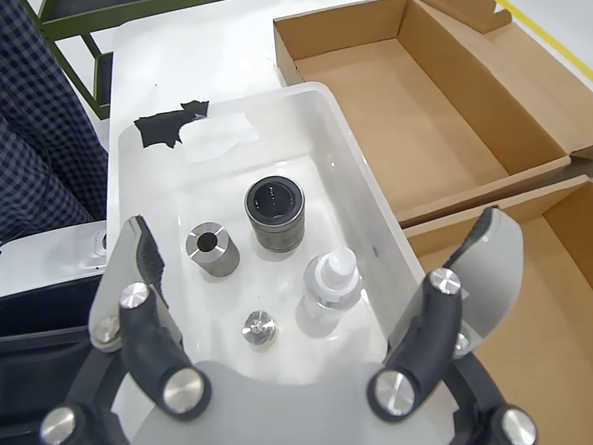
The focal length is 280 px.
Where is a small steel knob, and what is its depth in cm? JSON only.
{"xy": [257, 329], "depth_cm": 21.3}
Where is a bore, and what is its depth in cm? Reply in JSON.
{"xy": [210, 248], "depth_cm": 25.8}
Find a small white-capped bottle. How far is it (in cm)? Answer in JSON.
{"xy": [332, 282], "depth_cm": 15.7}
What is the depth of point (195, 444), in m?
0.050
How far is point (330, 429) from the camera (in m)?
0.052
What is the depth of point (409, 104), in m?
0.382
